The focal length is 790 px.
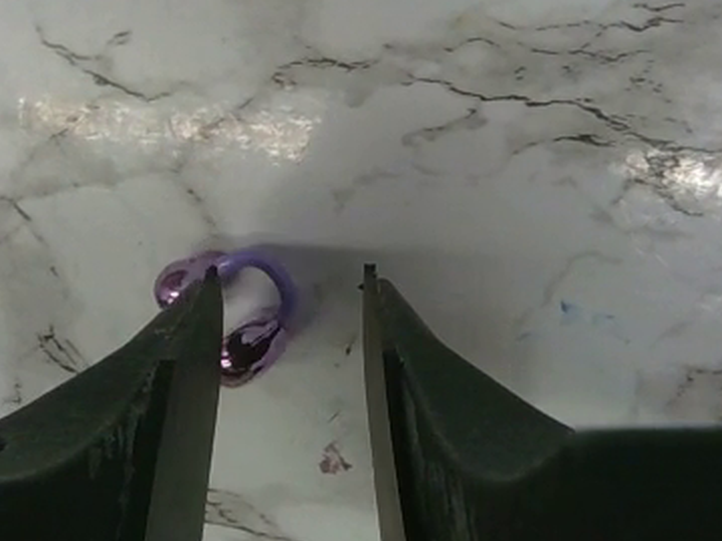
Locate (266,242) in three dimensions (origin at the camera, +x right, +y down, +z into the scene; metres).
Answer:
(-0.020, -0.006, 0.163)

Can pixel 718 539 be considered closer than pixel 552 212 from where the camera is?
Yes

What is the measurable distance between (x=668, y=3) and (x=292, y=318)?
0.09 metres

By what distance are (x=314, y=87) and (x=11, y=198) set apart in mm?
75

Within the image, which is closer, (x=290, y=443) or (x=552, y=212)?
(x=552, y=212)

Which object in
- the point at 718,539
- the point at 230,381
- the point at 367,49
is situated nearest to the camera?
the point at 718,539

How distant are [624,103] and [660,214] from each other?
0.02 meters

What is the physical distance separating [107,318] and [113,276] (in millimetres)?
11

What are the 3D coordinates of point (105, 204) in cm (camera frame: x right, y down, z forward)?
(-5.5, -1.4, 16.6)

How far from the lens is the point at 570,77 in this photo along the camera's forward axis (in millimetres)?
137

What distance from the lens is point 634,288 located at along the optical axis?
0.15m

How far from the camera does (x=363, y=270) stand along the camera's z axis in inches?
6.35

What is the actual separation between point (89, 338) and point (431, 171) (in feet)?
0.29

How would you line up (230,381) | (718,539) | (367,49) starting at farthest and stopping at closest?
(230,381)
(367,49)
(718,539)

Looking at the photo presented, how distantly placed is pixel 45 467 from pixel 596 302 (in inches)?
4.47

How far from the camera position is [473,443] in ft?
0.25

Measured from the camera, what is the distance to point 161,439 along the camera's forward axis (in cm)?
9.5

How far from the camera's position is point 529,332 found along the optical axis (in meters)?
0.16

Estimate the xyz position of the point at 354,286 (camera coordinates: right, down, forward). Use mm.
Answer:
(-1, 3, 163)

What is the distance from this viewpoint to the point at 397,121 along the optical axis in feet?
0.48

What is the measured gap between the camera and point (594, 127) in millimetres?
140

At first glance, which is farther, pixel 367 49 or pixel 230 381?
pixel 230 381

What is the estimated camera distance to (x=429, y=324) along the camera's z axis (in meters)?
0.16
